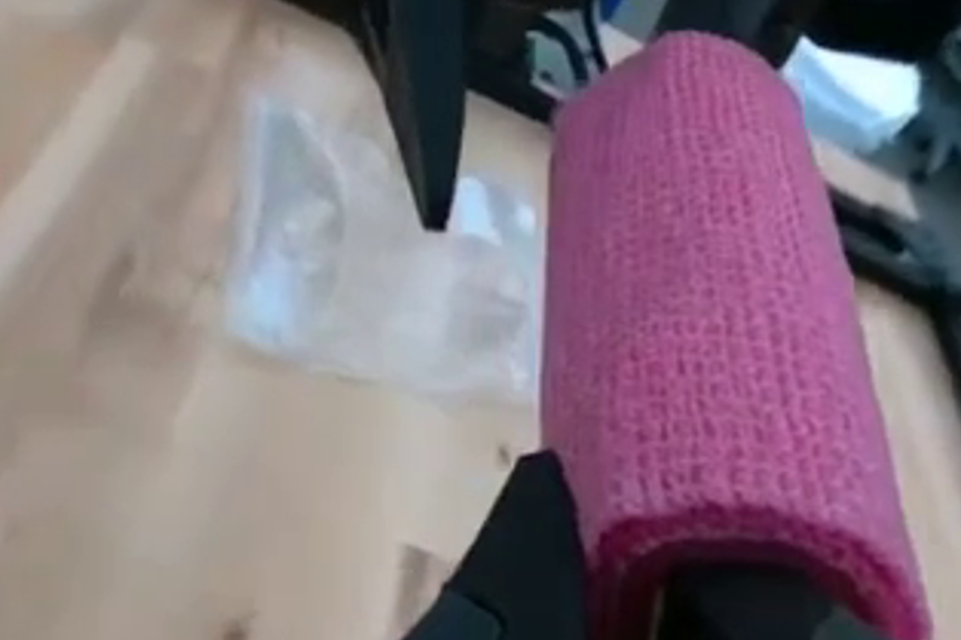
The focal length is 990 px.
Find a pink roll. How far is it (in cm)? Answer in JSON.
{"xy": [711, 424], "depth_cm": 9.2}
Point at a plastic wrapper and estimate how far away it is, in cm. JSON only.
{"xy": [377, 301], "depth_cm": 43.2}
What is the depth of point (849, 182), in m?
0.751
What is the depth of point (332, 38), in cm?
55.5
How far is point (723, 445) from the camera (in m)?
0.090
